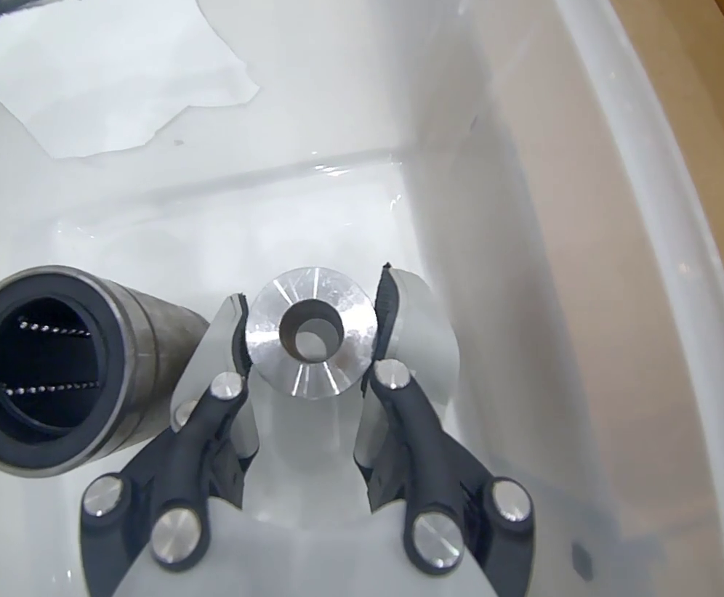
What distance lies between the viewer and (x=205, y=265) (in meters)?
0.150

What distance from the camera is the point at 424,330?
104mm

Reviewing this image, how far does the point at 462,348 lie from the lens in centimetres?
14.5

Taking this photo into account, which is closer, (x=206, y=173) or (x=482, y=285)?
(x=482, y=285)

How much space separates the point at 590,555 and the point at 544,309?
61mm

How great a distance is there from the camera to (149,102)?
0.103 meters

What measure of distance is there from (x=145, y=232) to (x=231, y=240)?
0.041 meters

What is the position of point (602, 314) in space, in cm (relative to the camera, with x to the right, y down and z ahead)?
(4.8, 0.3, 7.3)

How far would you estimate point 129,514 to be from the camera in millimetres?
60

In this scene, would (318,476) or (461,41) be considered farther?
(318,476)

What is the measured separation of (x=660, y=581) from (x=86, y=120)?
190mm

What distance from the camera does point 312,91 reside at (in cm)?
11.8

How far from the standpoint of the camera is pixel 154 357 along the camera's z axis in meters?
0.082

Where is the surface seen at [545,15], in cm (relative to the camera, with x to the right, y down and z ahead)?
(3.8, -5.9, 7.2)

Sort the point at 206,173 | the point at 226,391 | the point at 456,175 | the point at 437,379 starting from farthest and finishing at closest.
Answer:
the point at 206,173 → the point at 456,175 → the point at 437,379 → the point at 226,391

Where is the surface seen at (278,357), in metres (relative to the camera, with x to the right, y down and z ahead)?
(-0.024, 0.017, 0.096)

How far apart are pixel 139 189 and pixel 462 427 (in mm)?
173

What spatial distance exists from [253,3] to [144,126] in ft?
0.192

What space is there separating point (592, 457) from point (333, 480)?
9.5cm

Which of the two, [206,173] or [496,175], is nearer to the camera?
[496,175]

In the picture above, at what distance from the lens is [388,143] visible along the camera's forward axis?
0.154m

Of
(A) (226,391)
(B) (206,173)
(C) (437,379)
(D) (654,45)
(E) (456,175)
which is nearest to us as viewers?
(A) (226,391)

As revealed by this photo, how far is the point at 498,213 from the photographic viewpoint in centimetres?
10.5
